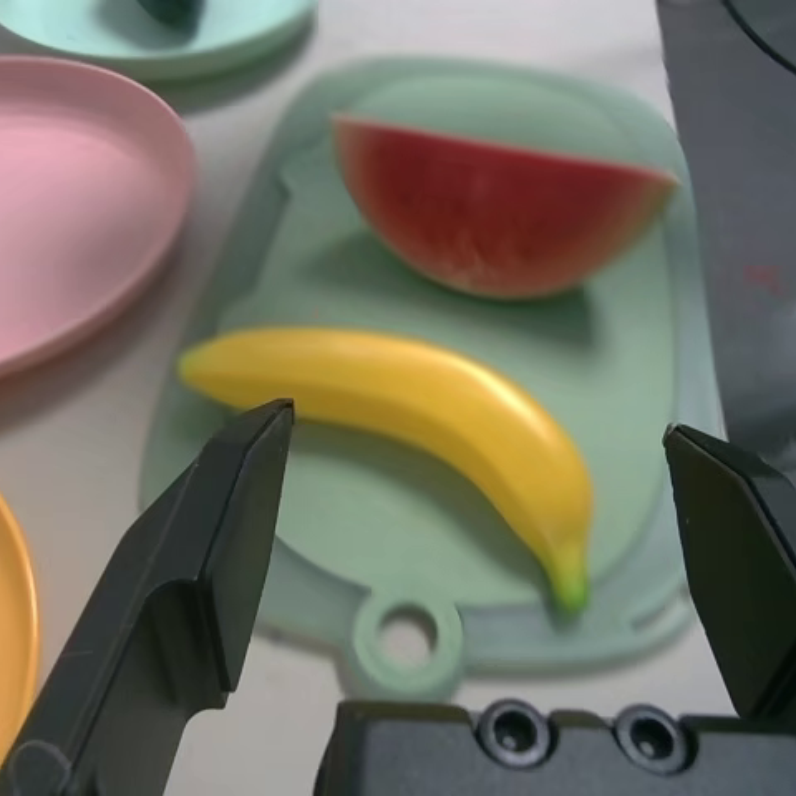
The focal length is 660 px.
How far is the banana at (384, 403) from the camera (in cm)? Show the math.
Actual size ≈ 14.0 cm
Edges: (258, 329), (589, 525)
Size in pixels = √((589 − 258)² + (525 − 329)²) = 385 px
Distance = focal length × actual size / size in pixels = 660 × 14.0 / 385 = 24.0 cm
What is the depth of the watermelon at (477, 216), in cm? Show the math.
Actual size ≈ 11.9 cm
Edges: (351, 195), (630, 243)
Size in pixels = √((630 − 351)² + (243 − 195)²) = 283 px
Distance = focal length × actual size / size in pixels = 660 × 11.9 / 283 = 27.8 cm
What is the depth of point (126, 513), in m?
0.243
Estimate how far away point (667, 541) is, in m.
0.243
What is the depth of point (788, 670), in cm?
8.3
